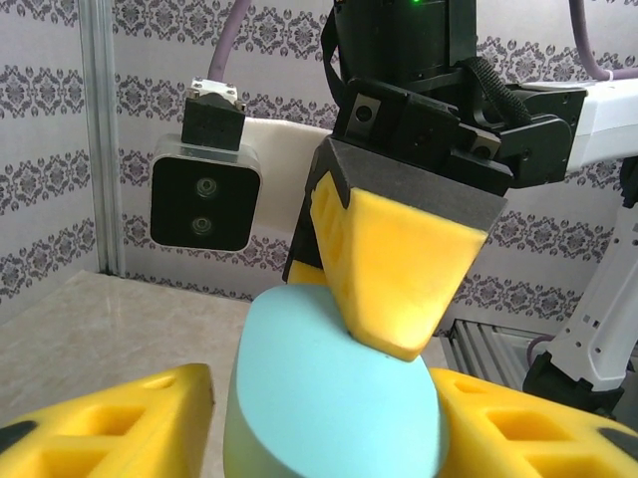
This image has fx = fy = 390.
Query: What depth would a depth sensor at the camera report for the point at x=395, y=89?
Result: ~5.6 inches.
Query: I want to know how far the point at x=129, y=134 is from the point at x=194, y=187.
Result: ~26.9 inches.
Query: Next: the point at x=129, y=134 or the point at x=319, y=241, which is closer to the camera?
Result: The point at x=319, y=241.
Query: How much distance separates the camera from the point at x=438, y=53?
Result: ~7.6 inches.
Query: Say the depth of the point at x=46, y=374.
Result: ~20.4 inches.
Query: How far away from the viewer does the point at x=30, y=355 sit?
Result: ~21.5 inches.
Query: For this image, determine the depth of the point at x=194, y=187.
Result: ~5.9 inches.
